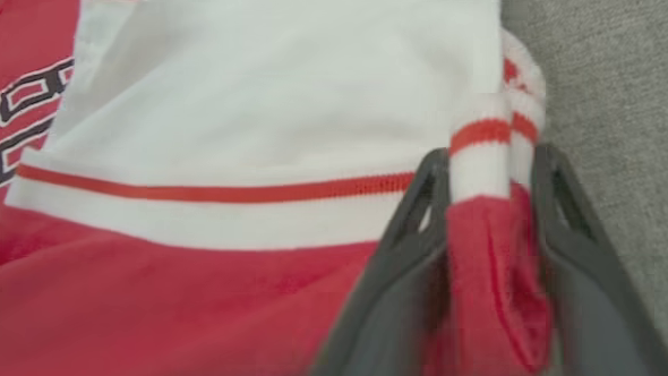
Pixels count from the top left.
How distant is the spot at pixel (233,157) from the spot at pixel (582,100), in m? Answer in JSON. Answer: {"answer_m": 0.087}
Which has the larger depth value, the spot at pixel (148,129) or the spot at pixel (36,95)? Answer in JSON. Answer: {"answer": "spot at pixel (36,95)"}
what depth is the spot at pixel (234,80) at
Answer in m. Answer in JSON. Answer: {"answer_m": 0.159}
